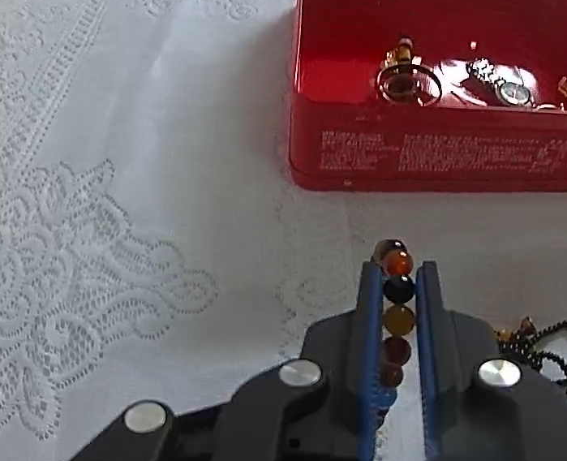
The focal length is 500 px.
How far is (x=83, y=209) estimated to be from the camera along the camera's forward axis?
29.0cm

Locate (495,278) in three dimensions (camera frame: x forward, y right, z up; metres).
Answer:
(0.255, 0.114, -0.028)

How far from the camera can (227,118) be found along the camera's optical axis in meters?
0.331

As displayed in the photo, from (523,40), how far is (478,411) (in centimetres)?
41.8

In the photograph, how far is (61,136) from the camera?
32.6 cm

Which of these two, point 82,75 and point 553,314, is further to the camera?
point 82,75

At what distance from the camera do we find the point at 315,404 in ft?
0.249

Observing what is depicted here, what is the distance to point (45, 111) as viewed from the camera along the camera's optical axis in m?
0.342

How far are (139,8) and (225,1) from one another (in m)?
0.083

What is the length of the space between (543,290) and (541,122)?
0.094 m

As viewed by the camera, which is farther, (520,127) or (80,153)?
(80,153)

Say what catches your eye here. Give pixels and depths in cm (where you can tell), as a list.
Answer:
- multicoloured bead bracelet (397,316)
- open red tin (476,158): 26.5 cm

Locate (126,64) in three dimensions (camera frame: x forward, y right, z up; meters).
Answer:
(0.370, -0.129, 0.125)

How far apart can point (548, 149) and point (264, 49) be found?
22.8 centimetres

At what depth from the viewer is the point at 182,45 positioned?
381 mm

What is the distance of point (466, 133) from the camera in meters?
0.250

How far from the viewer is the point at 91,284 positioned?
261 mm

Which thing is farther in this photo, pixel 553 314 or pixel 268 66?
pixel 268 66
